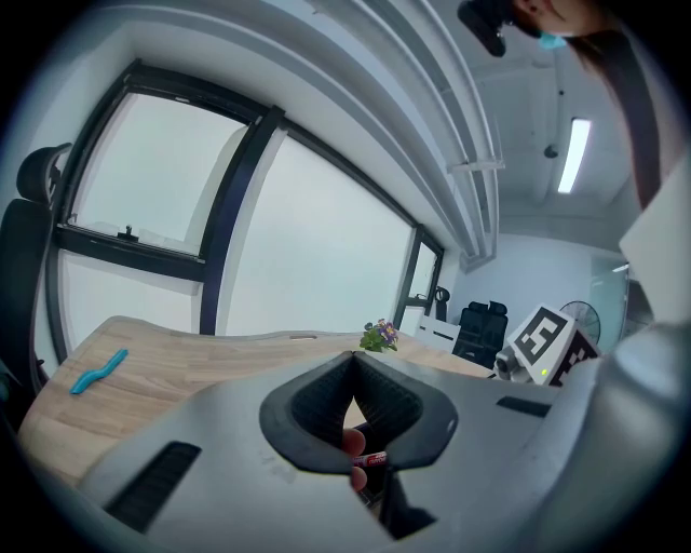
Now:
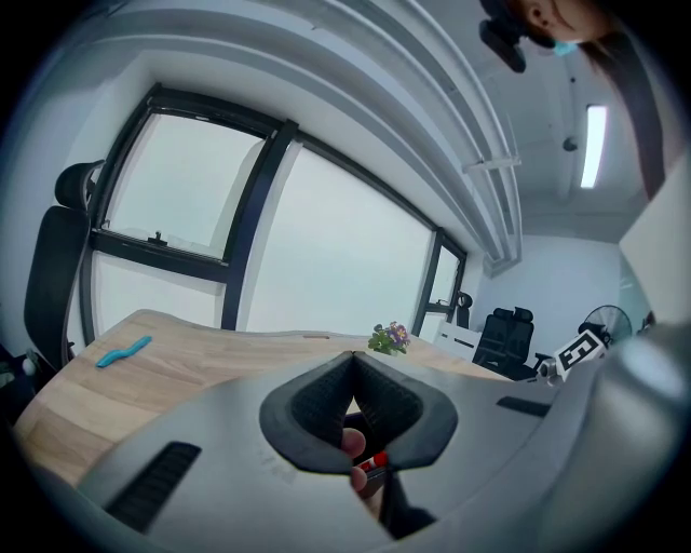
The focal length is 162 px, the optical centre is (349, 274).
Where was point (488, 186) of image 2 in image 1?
[470, 186]
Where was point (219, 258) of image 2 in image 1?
[195, 255]
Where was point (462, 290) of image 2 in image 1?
[440, 284]
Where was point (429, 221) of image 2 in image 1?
[410, 218]
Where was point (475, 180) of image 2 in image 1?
[458, 180]
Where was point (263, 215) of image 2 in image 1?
[243, 207]
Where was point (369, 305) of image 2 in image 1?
[352, 300]
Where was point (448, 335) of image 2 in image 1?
[426, 327]
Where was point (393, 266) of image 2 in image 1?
[375, 261]
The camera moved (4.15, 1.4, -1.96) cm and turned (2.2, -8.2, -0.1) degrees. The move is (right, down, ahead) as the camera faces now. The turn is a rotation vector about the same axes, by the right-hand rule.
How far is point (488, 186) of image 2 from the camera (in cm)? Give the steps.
In image 1: (470, 186)
Lens distortion: too large to triangulate
Estimated depth ≈ 96.9 cm
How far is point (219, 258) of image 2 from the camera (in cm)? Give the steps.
In image 1: (195, 255)
Lens distortion: too large to triangulate
Estimated depth ≈ 67.7 cm
